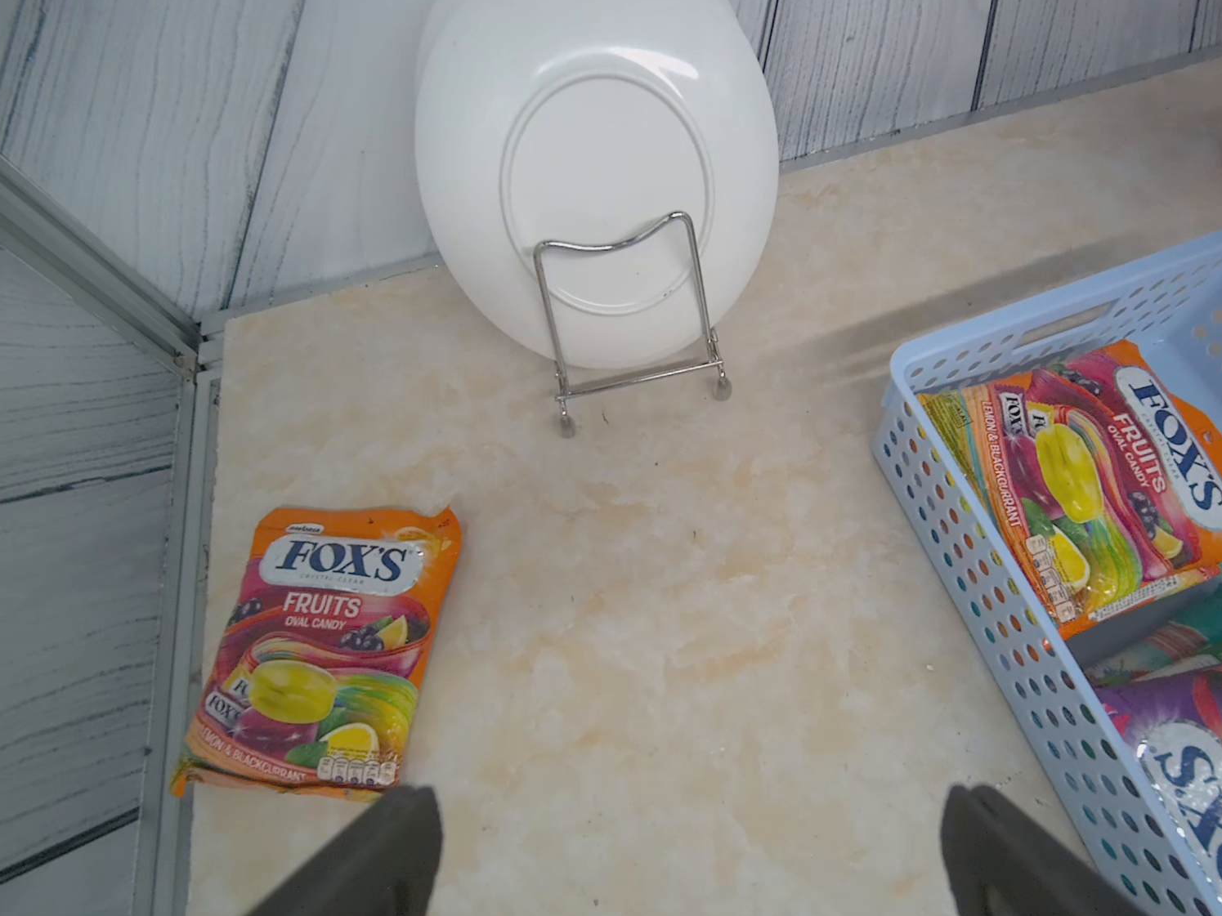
* **camera-to-white plate at (591, 111) distance:** 0.266 meters
* **the orange candy bag at (307, 703) aperture needed:** 0.117 meters
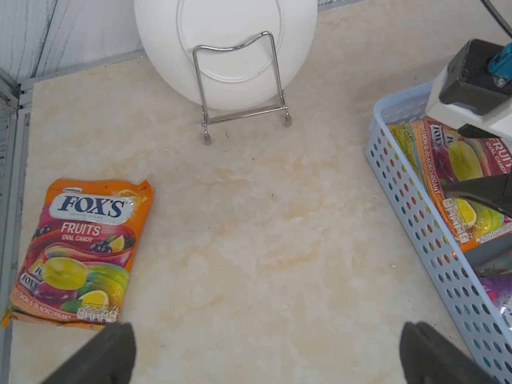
* **camera-to-orange candy bag at (73, 277) distance:** 0.308 meters
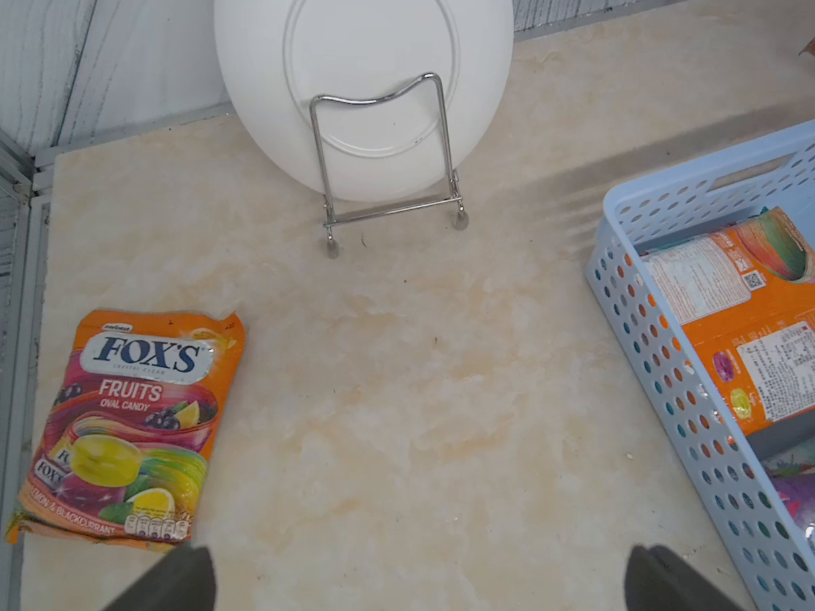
* **camera-to-orange candy bag at (115, 482) distance:** 0.298 meters
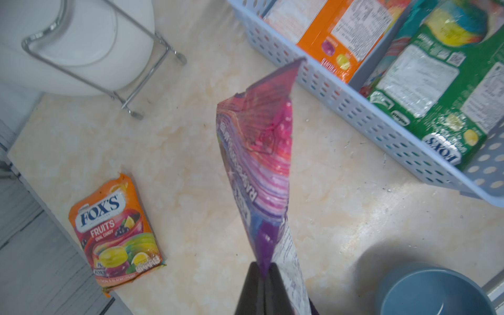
* **camera-to-orange bag at (107, 219) distance:** 0.278 meters
